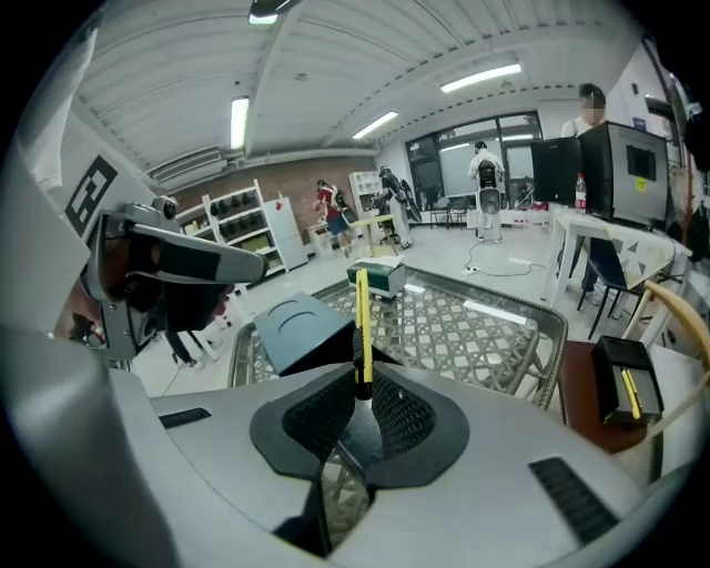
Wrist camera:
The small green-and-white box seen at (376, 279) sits 0.44 metres from the camera.
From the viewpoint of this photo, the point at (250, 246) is 2.87 metres away.
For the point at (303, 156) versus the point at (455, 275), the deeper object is the point at (303, 156).
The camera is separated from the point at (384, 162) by 4.55 metres.
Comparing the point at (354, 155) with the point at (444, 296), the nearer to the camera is the point at (444, 296).
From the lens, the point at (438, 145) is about 3.40 metres away.
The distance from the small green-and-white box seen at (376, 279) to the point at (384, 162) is 5.59 metres.
